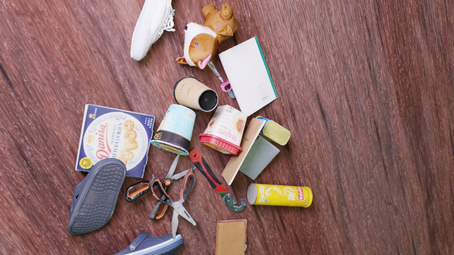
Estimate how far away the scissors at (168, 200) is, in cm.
95.3
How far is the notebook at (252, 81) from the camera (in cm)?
99.5
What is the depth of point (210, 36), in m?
0.820
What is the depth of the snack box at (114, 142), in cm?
89.3
